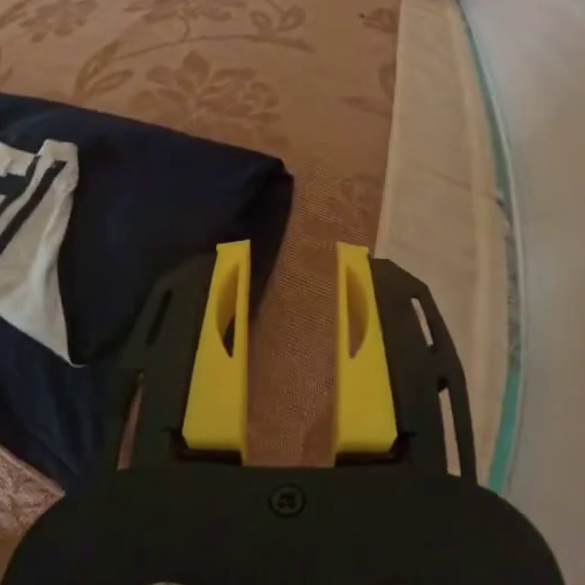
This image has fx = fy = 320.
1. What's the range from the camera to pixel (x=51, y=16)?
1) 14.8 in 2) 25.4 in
1)
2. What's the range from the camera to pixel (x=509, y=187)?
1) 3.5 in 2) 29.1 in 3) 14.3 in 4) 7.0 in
3)
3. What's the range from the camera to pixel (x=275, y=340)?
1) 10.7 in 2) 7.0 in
1)
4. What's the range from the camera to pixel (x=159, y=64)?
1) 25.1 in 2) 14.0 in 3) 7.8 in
2)
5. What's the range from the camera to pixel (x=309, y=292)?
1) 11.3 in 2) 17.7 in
1)
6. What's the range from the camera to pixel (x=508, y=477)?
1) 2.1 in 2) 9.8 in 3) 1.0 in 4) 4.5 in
2)
